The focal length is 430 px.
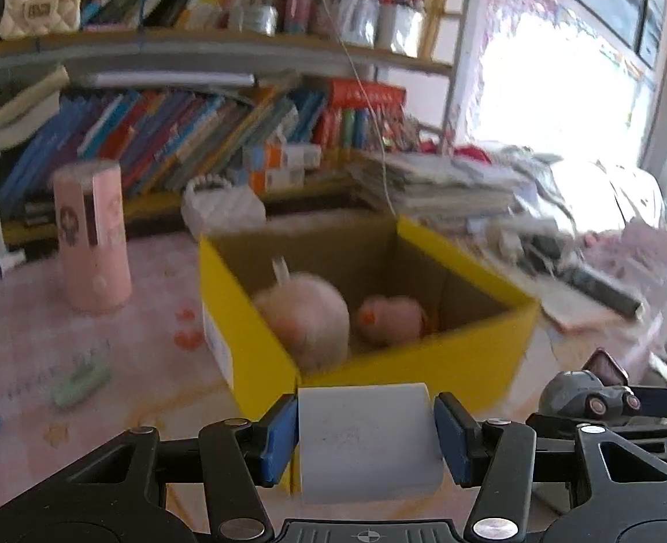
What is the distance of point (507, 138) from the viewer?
160.4 centimetres

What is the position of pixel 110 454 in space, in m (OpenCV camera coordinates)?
(-0.049, 0.038, 0.079)

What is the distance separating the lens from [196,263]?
0.594 m

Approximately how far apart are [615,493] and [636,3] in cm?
297.0

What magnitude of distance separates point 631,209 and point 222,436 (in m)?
2.635

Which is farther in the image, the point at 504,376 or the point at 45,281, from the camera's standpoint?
the point at 45,281

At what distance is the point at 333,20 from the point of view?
0.685 m

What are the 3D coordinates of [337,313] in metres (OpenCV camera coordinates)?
(0.003, 0.033, 0.337)

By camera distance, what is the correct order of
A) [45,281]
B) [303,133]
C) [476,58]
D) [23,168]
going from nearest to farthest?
[45,281], [23,168], [303,133], [476,58]

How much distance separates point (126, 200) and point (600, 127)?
2.448 m

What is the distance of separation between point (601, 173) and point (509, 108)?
802 millimetres

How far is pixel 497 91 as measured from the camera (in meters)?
1.450

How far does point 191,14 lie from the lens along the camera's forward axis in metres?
0.608

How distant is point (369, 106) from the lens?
928 mm

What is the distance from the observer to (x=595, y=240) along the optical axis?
1600 mm

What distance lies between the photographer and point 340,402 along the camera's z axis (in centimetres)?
12.9

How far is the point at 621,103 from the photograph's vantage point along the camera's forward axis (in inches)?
84.96

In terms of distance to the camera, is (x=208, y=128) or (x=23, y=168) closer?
(x=23, y=168)

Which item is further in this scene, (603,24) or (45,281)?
(603,24)

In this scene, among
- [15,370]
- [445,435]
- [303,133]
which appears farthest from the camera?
[303,133]

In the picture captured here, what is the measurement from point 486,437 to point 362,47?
78.4cm

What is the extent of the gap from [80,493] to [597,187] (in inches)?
87.22

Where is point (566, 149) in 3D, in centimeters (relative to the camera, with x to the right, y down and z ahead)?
(117.8, -64.8, 192.3)
